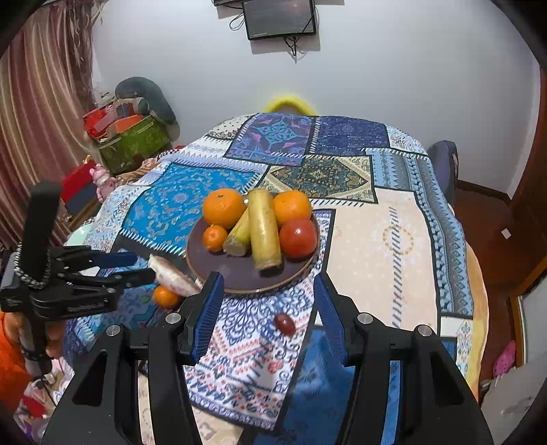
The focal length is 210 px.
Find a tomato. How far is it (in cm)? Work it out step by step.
Position in the image: (297, 233)
Opposite edges: (294, 219), (302, 257)
Apparent size = sqrt((302 - 294)^2 + (257 - 219)^2) = 39 px
Actual size ≈ 4.8 cm
Depth = focal length * actual size / apparent size = 210 * 4.8 / 39 = 25.8 cm
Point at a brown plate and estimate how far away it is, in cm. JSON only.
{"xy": [242, 278], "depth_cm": 26.7}
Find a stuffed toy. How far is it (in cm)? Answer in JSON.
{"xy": [105, 182], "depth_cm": 78.5}
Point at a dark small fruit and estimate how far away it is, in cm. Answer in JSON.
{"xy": [283, 322], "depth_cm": 21.5}
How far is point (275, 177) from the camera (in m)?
0.460
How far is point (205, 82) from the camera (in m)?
1.178
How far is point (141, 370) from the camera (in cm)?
17.9
